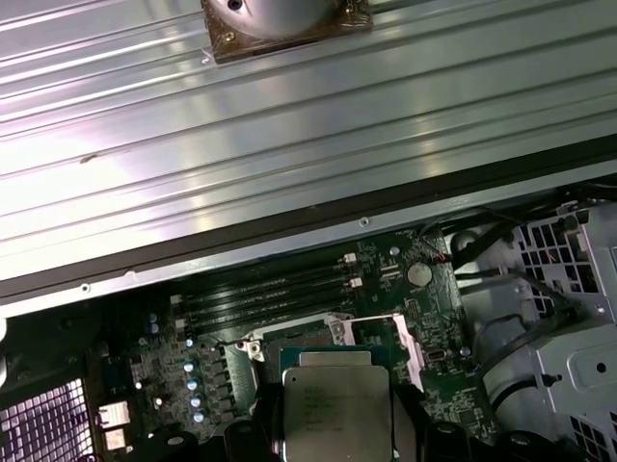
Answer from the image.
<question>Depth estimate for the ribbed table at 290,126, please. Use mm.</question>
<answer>370 mm</answer>
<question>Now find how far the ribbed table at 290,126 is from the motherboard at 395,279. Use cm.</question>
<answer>17.6 cm</answer>
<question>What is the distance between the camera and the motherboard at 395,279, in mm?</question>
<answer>325 mm</answer>
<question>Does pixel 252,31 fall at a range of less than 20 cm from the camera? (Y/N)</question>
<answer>N</answer>
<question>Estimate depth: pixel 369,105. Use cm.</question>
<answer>36.9 cm</answer>
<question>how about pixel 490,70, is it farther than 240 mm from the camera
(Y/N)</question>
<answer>Y</answer>
